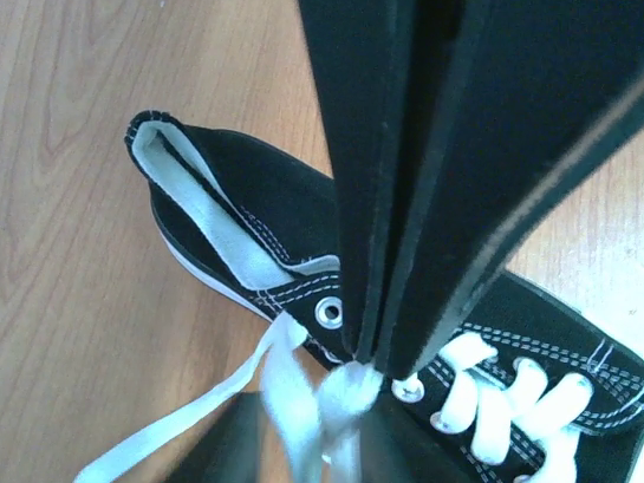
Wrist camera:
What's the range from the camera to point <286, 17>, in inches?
Estimated at 9.9 inches.

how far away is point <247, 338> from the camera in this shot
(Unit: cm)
That's 19.9 centimetres.

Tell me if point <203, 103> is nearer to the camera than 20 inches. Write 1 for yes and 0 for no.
1

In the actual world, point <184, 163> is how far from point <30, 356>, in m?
Roughly 0.117 metres.

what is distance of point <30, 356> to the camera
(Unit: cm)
19.7 centimetres or so.

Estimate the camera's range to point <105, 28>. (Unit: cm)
About 25.1 centimetres.

